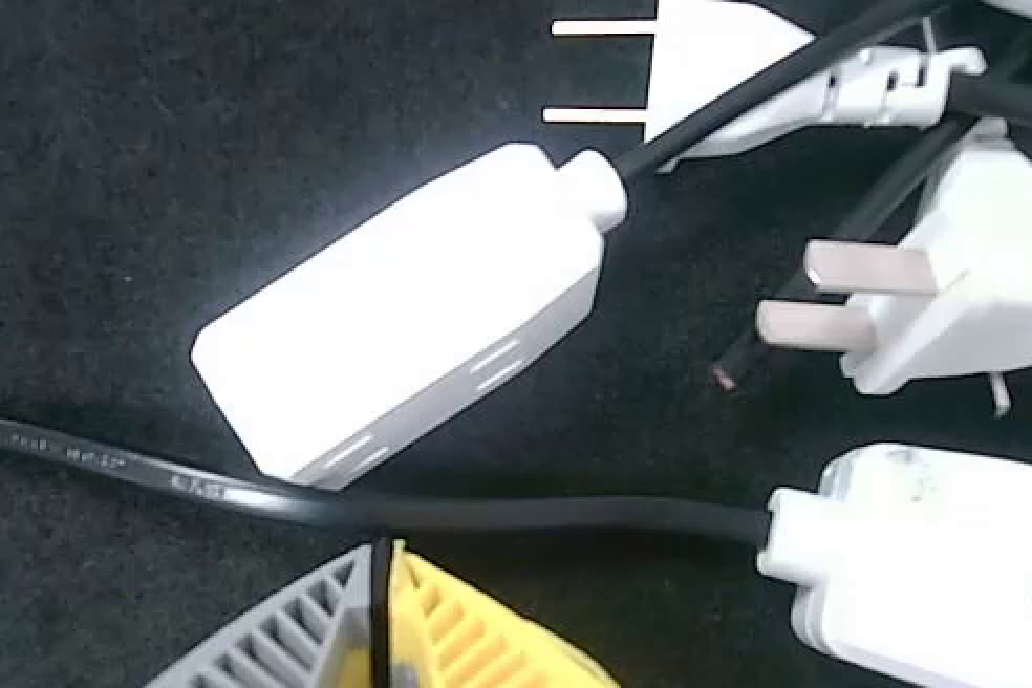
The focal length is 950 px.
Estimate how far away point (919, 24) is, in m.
0.139
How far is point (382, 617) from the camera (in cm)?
12.2
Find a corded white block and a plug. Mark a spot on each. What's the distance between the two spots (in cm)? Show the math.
Corded white block: pixel (407, 319), depth: about 11.1 cm
Plug: pixel (959, 573), depth: about 11.5 cm
Offset across the image: about 7.2 cm
Depth offset = 11.5 - 11.1 = 0.4 cm
Straight-line distance = sqrt(offset across the image^2 + depth offset^2) = sqrt(7.2^2 + 0.4^2) = 7.2 cm
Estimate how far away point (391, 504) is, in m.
0.127
